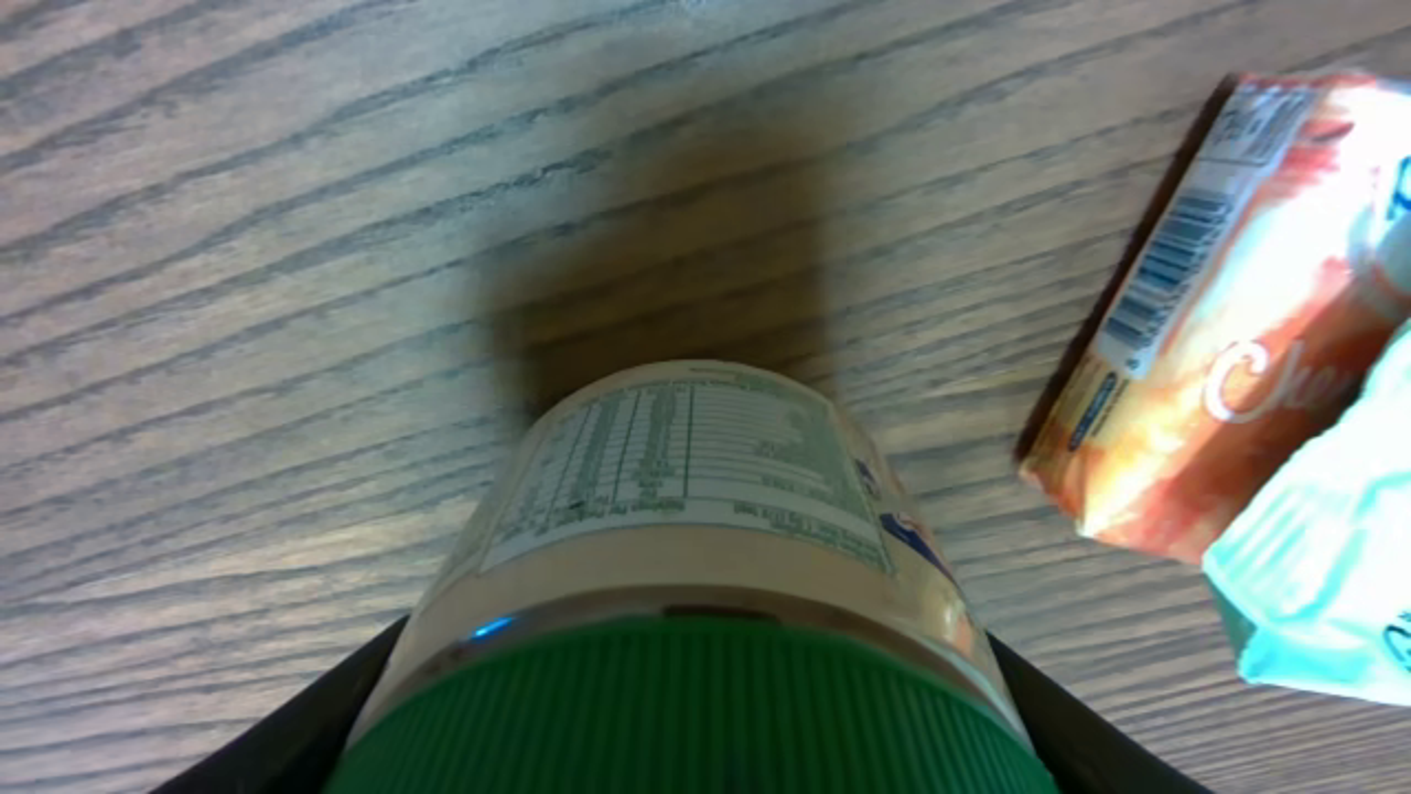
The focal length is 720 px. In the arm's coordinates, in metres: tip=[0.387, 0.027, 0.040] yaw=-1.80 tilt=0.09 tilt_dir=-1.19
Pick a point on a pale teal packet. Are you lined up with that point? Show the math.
Pale teal packet: pixel (1323, 585)
Spot straight below the gripper: (683, 486)
Error right in the picture ≈ 0.090 m
Error up in the picture ≈ 0.006 m (measured in the arm's xy plane; from this camera angle, the point appears below the landing spot)
Picture right, in the arm's axes = (cos(yaw), sin(yaw)) = (cos(-1.80), sin(-1.80)) = (-0.227, -0.974)
Picture up, in the arm's axes = (-sin(yaw), cos(yaw)) = (0.974, -0.227)
Move = error right * picture right + error up * picture up = 0.090 * (-0.227, -0.974) + 0.006 * (0.974, -0.227) = (-0.015, -0.089) m
Target = tip + move = (0.387, 0.027) + (-0.015, -0.089) = (0.372, -0.062) m
Distance to move = sqrt((-0.015)^2 + (-0.089)^2) = 0.090 m
Lined up (within 0.02 m)? 0.090 >= 0.02, so no
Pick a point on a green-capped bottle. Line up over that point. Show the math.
Green-capped bottle: pixel (693, 497)
Spot straight below the gripper: (683, 486)
Error right in the picture ≈ -0.001 m
Error up in the picture ≈ 0.031 m
Picture right, in the arm's axes = (cos(yaw), sin(yaw)) = (cos(-1.80), sin(-1.80)) = (-0.227, -0.974)
Picture up, in the arm's axes = (-sin(yaw), cos(yaw)) = (0.974, -0.227)
Move = error right * picture right + error up * picture up = -0.001 * (-0.227, -0.974) + 0.031 * (0.974, -0.227) = (0.030, -0.006) m
Target = tip + move = (0.387, 0.027) + (0.030, -0.006) = (0.417, 0.021) m
Distance to move = sqrt(0.030^2 + (-0.006)^2) = 0.031 m
Lined up already (within 0.02 m)? 0.031 >= 0.02, so no
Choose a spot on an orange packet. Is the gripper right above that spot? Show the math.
Orange packet: pixel (1204, 331)
Spot straight below the gripper: (683, 486)
Error right in the picture ≈ 0.079 m
Error up in the picture ≈ 0.037 m
Picture right, in the arm's axes = (cos(yaw), sin(yaw)) = (cos(-1.80), sin(-1.80)) = (-0.227, -0.974)
Picture up, in the arm's axes = (-sin(yaw), cos(yaw)) = (0.974, -0.227)
Move = error right * picture right + error up * picture up = 0.079 * (-0.227, -0.974) + 0.037 * (0.974, -0.227) = (0.018, -0.085) m
Target = tip + move = (0.387, 0.027) + (0.018, -0.085) = (0.405, -0.058) m
Distance to move = sqrt(0.018^2 + (-0.085)^2) = 0.087 m
Lined up (within 0.02 m)? 0.087 >= 0.02, so no
